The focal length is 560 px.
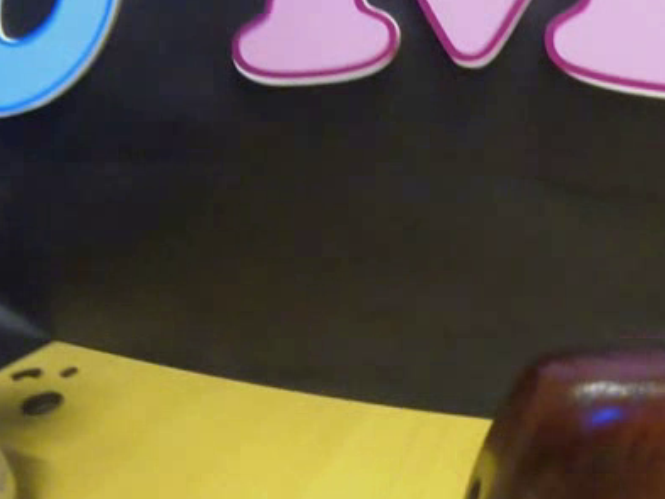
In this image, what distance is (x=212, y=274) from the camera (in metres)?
0.485

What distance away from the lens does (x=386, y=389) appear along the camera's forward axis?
0.495 m

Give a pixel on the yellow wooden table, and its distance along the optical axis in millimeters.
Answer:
(214, 486), 402 millimeters

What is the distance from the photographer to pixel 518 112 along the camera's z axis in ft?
1.049

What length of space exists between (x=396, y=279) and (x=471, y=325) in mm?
75

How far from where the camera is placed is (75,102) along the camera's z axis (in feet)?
1.397

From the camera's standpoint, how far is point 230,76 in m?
0.371

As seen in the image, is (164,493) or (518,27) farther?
(164,493)

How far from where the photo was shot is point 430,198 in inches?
14.81

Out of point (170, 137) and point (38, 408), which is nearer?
point (170, 137)

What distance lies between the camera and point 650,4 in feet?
0.817

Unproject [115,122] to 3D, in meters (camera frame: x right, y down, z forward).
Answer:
(-0.187, -0.122, 0.423)

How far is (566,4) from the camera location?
270 mm

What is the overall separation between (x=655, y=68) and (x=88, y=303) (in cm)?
59.1

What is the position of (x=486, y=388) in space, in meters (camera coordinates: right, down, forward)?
(0.134, 0.140, 0.453)

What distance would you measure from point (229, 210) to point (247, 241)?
0.033 m

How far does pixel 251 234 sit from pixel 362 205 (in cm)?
10.3

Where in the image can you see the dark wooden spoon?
(586, 486)

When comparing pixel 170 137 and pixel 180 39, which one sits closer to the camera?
pixel 180 39
